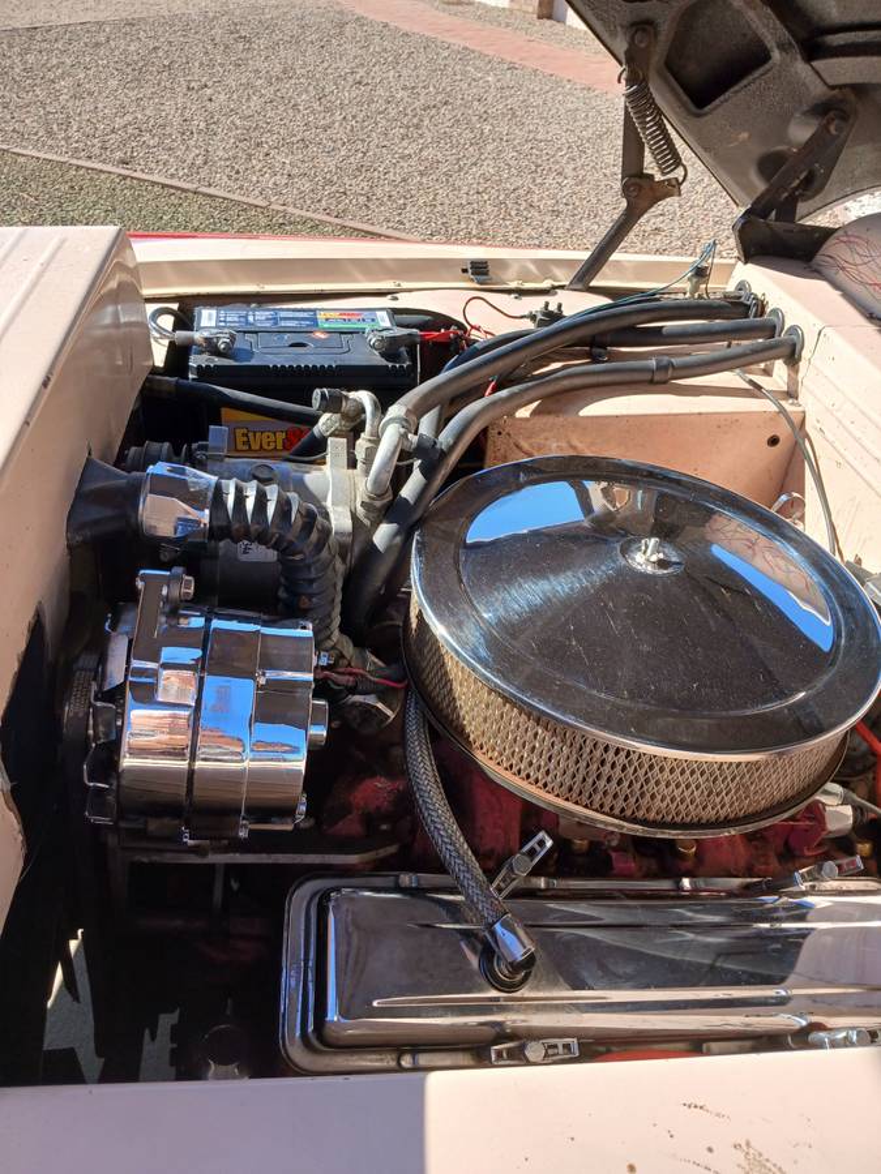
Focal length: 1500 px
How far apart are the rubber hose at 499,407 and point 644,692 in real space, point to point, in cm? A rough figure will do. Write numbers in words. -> thirty-eight centimetres
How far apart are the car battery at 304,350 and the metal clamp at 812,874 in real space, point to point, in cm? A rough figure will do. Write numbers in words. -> sixty-nine centimetres
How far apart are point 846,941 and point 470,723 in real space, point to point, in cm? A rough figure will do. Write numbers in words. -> thirty-two centimetres
